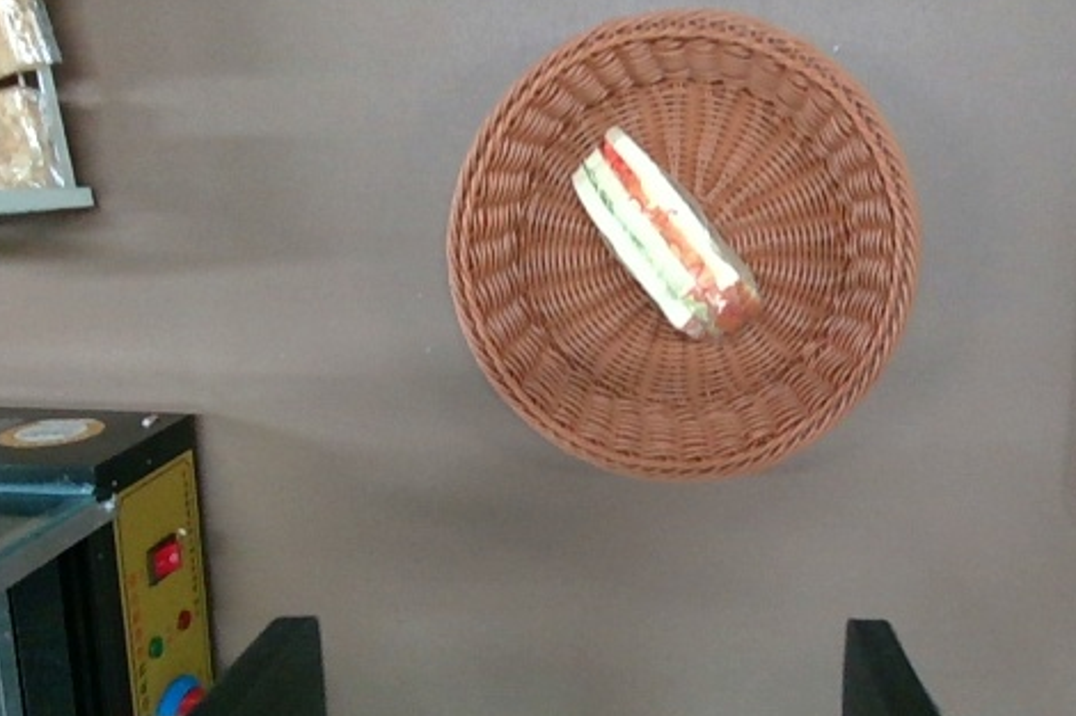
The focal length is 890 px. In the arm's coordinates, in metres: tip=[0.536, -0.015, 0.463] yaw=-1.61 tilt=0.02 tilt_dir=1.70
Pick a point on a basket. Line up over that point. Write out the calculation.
Basket: pixel (513, 314)
Where the gripper would land: (650, 313)
Error right in the image ≈ -0.091 m
Error up in the image ≈ 0.001 m
Image right, in the arm's axes = (cos(yaw), sin(yaw)) = (cos(-1.61), sin(-1.61)) = (-0.039, -0.999)
Image up, in the arm's axes = (-sin(yaw), cos(yaw)) = (0.999, -0.039)
Move = error right × image right + error up × image up = -0.091 × (-0.039, -0.999) + 0.001 × (0.999, -0.039) = (0.005, 0.091) m
New position = tip + move = (0.536, -0.015) + (0.005, 0.091) = (0.541, 0.076) m
Distance to move = √(0.005² + 0.091²) = 0.091 m
Lined up to begin with (within 0.02 m)? 0.091 ≥ 0.02, so no
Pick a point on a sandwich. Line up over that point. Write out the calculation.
Sandwich: pixel (662, 234)
Where the gripper would land: (650, 313)
Error right in the image ≈ 0.010 m
Error up in the image ≈ 0.056 m
Image right, in the arm's axes = (cos(yaw), sin(yaw)) = (cos(-1.61), sin(-1.61)) = (-0.039, -0.999)
Image up, in the arm's axes = (-sin(yaw), cos(yaw)) = (0.999, -0.039)
Move = error right × image right + error up × image up = 0.010 × (-0.039, -0.999) + 0.056 × (0.999, -0.039) = (0.056, -0.012) m
New position = tip + move = (0.536, -0.015) + (0.056, -0.012) = (0.592, -0.027) m
Distance to move = √(0.056² + (-0.012)²) = 0.057 m
Lined up to begin with (within 0.02 m)? 0.057 ≥ 0.02, so no
